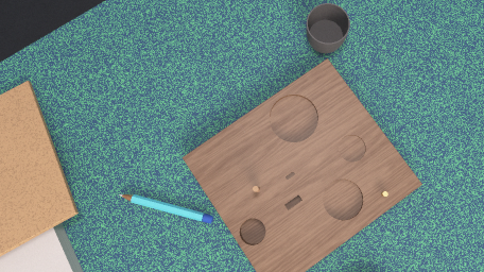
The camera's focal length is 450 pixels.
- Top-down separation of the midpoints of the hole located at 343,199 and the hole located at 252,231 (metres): 0.101
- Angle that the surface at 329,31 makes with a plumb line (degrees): 90
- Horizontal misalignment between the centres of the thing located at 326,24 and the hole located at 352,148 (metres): 0.136
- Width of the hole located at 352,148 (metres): 0.030
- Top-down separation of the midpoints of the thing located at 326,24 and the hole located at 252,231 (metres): 0.236
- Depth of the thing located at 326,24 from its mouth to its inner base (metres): 0.037
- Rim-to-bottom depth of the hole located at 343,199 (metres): 0.007
